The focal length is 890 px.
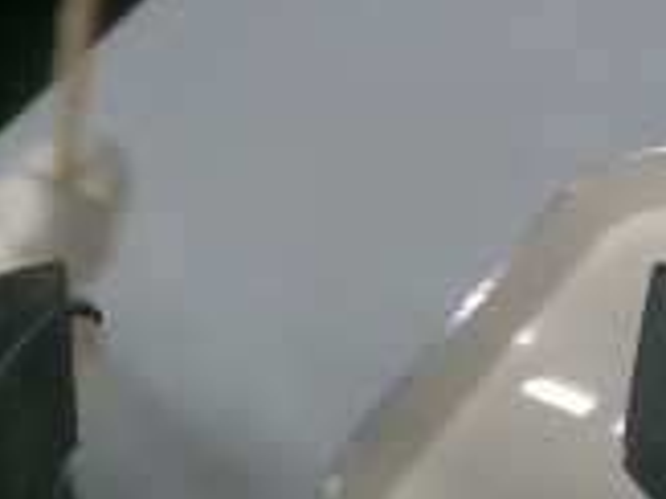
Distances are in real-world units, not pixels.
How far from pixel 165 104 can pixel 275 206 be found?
116 mm

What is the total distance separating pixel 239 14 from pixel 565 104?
0.202 meters

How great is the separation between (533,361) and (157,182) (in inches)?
7.80

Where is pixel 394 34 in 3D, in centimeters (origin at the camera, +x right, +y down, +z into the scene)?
(2.5, -9.0, 38.0)

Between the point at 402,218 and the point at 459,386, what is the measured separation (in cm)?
7.8

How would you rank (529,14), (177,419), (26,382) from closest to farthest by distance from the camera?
(26,382) < (177,419) < (529,14)

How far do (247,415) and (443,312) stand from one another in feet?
0.225

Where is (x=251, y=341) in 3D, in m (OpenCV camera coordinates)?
(-0.028, 0.031, 0.297)

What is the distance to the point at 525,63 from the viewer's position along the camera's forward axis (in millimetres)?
332

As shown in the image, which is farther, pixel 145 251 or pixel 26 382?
pixel 145 251

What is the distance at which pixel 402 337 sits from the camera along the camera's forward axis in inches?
10.69

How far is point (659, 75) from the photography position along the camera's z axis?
302 mm

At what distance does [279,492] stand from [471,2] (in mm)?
221

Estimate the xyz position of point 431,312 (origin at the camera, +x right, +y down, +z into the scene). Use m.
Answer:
(0.029, 0.019, 0.274)

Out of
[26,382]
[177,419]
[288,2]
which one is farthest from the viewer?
[288,2]

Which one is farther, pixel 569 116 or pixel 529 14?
pixel 529 14

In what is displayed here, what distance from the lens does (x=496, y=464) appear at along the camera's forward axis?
23.0 cm

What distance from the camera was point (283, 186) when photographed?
13.55 inches

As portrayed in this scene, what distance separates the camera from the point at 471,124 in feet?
1.058

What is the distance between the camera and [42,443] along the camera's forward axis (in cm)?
8.5

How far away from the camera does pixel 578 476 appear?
0.721 ft

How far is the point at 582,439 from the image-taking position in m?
0.226

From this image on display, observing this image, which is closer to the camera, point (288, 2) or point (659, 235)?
point (659, 235)
